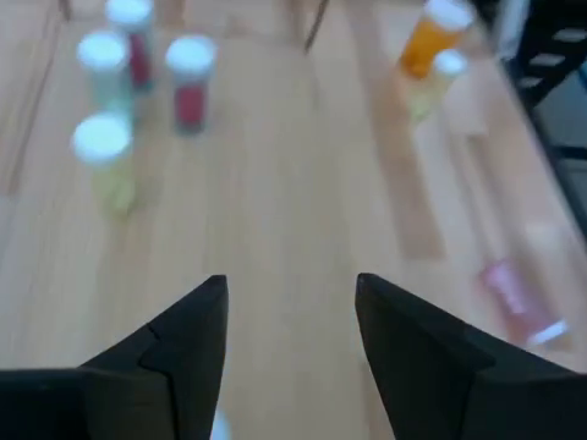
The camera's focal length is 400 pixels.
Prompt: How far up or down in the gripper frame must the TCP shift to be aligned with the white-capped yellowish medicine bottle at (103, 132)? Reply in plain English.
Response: The up/down offset of the white-capped yellowish medicine bottle at (103, 132) from the tool axis, in gripper coordinates, is 31mm up.

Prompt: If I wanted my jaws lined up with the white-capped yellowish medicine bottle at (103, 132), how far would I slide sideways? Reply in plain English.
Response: In the left-right direction, the white-capped yellowish medicine bottle at (103, 132) is displaced from the claw by 85mm to the left.

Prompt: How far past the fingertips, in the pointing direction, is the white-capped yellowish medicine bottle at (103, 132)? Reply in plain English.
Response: Only counting the approach direction, the white-capped yellowish medicine bottle at (103, 132) is forward of the fingertip plane by 101mm.

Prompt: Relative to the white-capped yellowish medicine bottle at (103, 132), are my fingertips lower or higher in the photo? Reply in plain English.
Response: The fingertips are lower in the photo.

